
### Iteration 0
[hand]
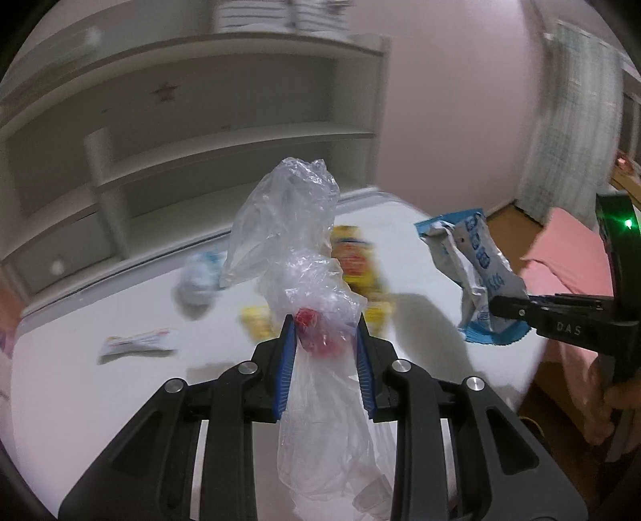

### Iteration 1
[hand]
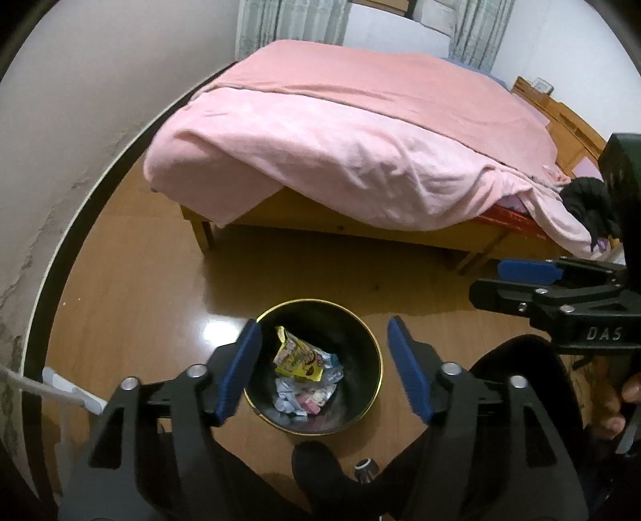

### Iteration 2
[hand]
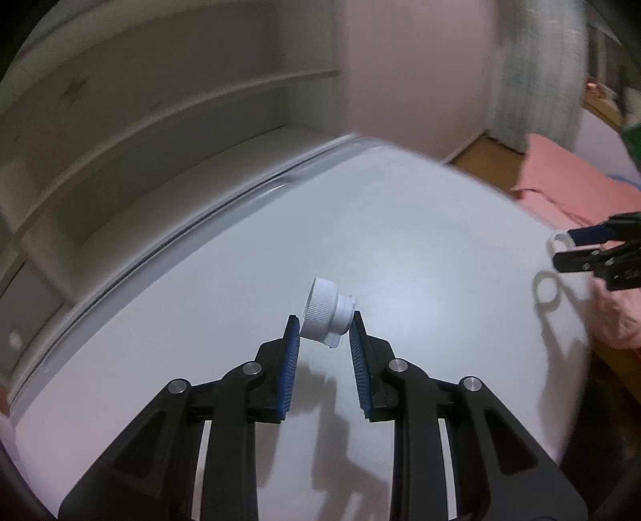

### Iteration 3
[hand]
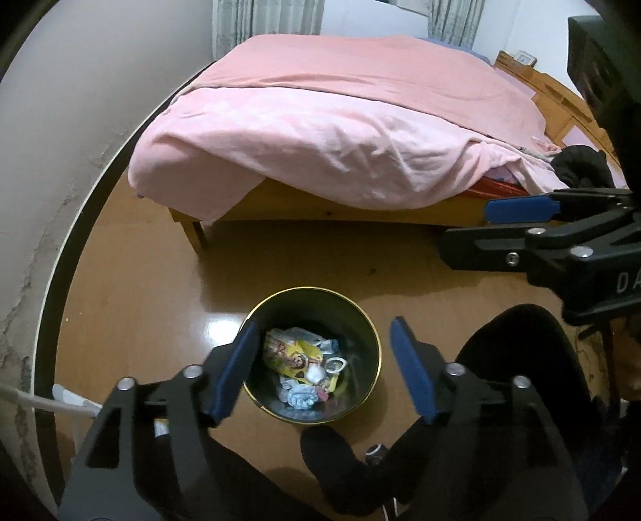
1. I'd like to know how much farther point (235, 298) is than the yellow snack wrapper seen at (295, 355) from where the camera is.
7.0 inches
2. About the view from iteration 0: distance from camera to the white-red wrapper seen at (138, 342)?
7.7 inches
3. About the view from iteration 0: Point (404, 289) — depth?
11.3 inches
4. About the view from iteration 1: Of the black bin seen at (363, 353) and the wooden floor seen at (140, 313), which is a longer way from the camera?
the wooden floor
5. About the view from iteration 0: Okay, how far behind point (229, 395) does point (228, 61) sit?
10.0 inches
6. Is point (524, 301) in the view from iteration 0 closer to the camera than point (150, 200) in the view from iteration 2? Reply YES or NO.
YES
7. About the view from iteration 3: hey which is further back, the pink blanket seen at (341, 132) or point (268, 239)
point (268, 239)
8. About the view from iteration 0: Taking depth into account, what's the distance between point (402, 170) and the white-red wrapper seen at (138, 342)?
36.0 inches
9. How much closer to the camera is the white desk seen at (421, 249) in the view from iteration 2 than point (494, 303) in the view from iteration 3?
21.2 inches
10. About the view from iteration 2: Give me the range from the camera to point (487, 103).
68.9 inches
